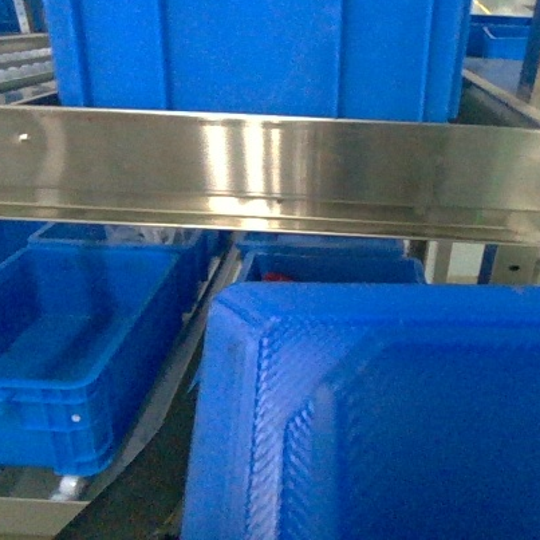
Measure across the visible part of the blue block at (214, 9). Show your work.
Physical size ≈ 31.3 cm
Edges: (47, 9), (466, 9)
Size in the image = 466 - 47 = 419 px
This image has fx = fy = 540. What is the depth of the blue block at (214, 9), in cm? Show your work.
Depth = focal length × physical size / size in the image = 540 × 31.3 / 419 = 40.3 cm
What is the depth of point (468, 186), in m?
0.44
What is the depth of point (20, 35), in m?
1.12
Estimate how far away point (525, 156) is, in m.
0.43
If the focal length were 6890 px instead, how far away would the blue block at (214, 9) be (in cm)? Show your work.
Depth = focal length × physical size / size in the image = 6890 × 31.3 / 419 = 514.7 cm
